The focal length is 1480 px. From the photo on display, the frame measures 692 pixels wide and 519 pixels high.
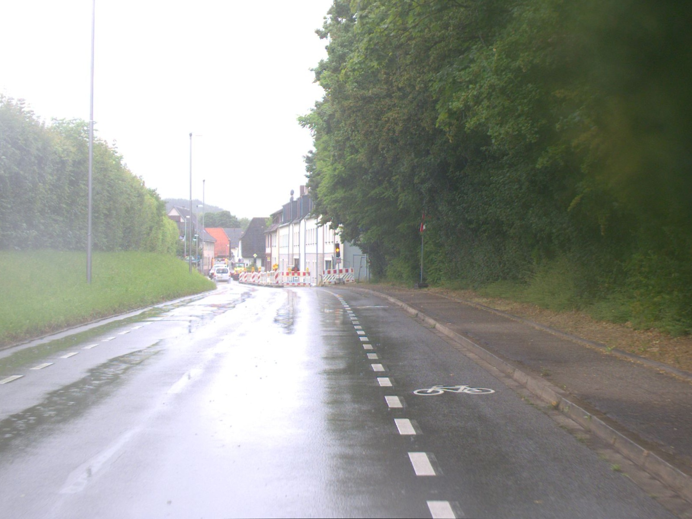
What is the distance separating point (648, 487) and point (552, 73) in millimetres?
15778

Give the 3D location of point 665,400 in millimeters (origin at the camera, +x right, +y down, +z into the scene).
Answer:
(2850, 1253, 13232)

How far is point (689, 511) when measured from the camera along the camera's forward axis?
8.33 metres

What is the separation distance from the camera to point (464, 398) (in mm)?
14602

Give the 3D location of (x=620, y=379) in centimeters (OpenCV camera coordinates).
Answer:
(281, 123, 1518)

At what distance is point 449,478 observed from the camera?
9.71 meters

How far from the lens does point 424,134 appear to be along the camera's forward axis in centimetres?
3577

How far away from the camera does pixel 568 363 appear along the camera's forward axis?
17.2 meters

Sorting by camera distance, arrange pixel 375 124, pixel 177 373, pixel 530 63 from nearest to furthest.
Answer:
pixel 177 373 → pixel 530 63 → pixel 375 124

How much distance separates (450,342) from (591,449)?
11.9m

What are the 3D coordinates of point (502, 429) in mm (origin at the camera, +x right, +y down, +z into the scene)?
(1263, 1362, 11956)

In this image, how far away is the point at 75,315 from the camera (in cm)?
2852

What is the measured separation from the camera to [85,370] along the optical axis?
1796 cm

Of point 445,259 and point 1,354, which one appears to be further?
point 445,259

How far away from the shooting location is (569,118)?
78.5 feet

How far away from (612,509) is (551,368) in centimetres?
824

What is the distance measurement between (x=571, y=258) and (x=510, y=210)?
2421 mm

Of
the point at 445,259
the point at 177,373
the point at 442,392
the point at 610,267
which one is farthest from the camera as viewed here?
the point at 445,259

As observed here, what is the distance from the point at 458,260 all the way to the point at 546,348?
30.5 metres

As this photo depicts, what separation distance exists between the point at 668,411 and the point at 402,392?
328 centimetres

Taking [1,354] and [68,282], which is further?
[68,282]

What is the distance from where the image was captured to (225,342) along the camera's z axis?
22.9m

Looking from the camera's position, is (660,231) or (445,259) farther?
(445,259)
